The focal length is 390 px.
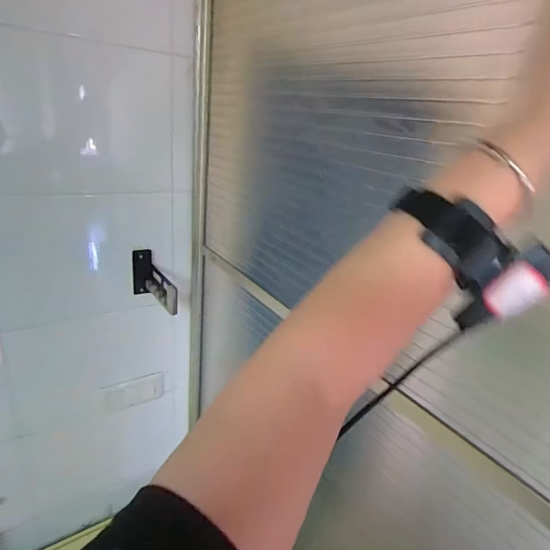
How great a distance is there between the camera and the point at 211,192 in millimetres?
779

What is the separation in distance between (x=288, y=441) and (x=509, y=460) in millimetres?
244

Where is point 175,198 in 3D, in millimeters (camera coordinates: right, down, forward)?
(-198, -152, 778)

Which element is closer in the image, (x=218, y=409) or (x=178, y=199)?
(x=218, y=409)

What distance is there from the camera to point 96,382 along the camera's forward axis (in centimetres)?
113.9

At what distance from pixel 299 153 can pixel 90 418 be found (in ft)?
2.644

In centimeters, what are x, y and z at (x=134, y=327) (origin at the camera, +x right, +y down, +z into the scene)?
(-38.1, 14.2, 105.7)

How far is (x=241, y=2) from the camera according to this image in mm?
605

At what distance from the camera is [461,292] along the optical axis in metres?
0.255

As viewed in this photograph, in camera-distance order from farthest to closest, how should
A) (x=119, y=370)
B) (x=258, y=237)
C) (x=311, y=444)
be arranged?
(x=119, y=370) → (x=258, y=237) → (x=311, y=444)

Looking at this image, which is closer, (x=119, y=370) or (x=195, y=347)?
(x=195, y=347)

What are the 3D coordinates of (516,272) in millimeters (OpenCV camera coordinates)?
(148, -1, 239)

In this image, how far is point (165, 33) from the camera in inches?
26.25

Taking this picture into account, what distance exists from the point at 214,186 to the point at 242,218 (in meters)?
0.117

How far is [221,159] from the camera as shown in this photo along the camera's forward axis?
72.6cm

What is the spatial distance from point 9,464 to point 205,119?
85.4 cm

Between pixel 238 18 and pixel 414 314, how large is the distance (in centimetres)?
58.5

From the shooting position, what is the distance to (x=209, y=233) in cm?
81.0

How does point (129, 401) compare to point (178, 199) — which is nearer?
point (178, 199)

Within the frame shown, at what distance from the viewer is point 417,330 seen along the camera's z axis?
26.4 cm

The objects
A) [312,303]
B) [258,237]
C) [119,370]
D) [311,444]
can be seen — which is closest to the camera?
[311,444]

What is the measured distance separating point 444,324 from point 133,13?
675 millimetres

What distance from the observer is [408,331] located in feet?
0.867
